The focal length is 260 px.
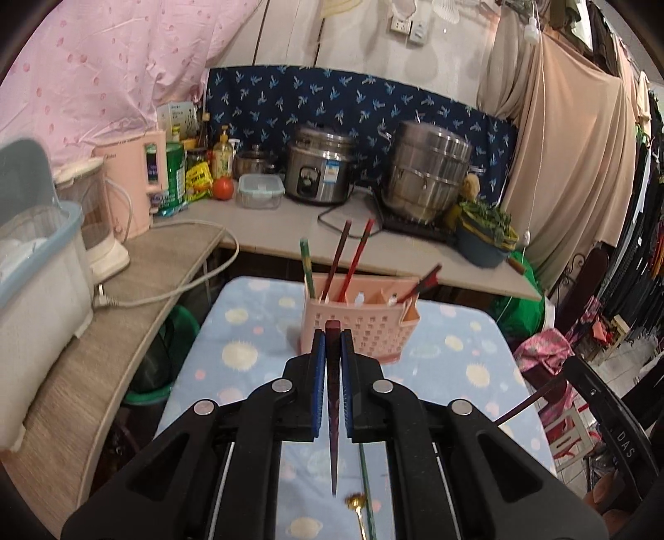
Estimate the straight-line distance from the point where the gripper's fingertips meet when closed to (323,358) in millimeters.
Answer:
30

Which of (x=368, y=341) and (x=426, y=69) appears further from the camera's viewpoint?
(x=426, y=69)

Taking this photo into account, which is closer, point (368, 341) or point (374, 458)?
point (374, 458)

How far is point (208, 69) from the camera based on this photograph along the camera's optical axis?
0.772 meters

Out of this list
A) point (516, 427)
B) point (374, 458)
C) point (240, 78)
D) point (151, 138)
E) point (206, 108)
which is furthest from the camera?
point (206, 108)

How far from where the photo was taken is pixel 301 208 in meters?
0.843

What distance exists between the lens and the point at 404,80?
91.0 cm

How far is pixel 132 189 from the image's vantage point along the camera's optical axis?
17.07 inches

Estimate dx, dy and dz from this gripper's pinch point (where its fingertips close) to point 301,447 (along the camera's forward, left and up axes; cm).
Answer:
(15.5, 4.3, -20.9)

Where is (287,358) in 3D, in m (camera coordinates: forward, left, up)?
(0.410, 0.077, -0.151)

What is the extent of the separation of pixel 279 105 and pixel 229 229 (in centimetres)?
64.9

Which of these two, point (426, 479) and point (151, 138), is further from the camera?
point (151, 138)

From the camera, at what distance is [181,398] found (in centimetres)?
30.0

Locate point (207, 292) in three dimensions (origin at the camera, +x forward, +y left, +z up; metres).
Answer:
(0.672, 0.360, -0.066)

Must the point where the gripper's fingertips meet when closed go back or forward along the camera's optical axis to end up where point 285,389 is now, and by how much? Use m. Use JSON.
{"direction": "back", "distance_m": 0.054}

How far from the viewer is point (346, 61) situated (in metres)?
0.866

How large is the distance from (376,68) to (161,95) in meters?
0.912

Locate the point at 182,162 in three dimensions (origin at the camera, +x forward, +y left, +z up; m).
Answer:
(0.605, 0.438, 0.312)

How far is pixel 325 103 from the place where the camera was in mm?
898

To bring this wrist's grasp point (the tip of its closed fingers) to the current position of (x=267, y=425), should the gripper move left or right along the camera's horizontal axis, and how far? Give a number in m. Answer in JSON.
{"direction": "left", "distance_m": 0.018}

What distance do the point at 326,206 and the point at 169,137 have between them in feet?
2.198

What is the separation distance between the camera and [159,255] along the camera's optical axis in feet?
1.498

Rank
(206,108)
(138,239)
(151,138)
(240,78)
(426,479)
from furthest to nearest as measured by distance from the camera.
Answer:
(206,108)
(240,78)
(138,239)
(151,138)
(426,479)

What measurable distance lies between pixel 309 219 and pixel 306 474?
0.677 m

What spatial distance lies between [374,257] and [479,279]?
0.351 metres

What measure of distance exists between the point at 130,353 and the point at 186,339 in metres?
0.363

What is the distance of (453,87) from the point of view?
0.902 m
